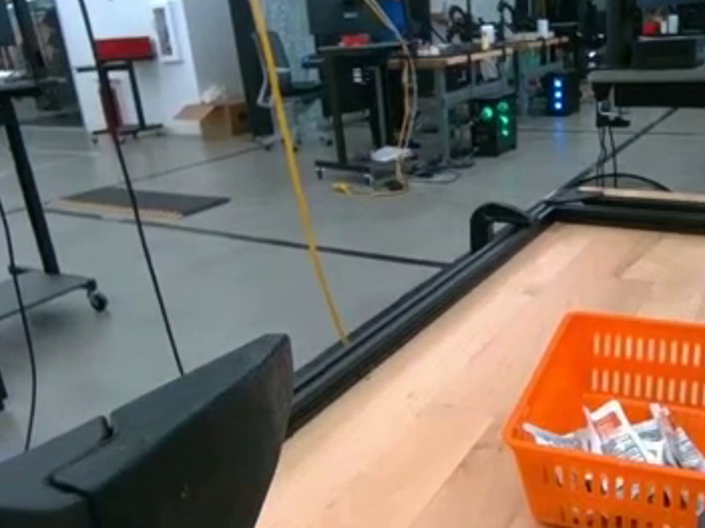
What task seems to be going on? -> Possibly picking or placing small packets
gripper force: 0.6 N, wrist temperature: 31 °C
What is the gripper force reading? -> The gripper force reading is 0.6 N.
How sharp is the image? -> Somewhat soft and slightly blurry
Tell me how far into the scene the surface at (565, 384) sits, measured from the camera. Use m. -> 0.38 meters.
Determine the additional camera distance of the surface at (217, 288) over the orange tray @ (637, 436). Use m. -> 2.17 meters.
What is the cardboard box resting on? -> The cardboard box is resting on the grey floor.
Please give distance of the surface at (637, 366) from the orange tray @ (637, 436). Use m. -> 0.06 meters.
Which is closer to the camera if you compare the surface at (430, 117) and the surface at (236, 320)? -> The surface at (236, 320).
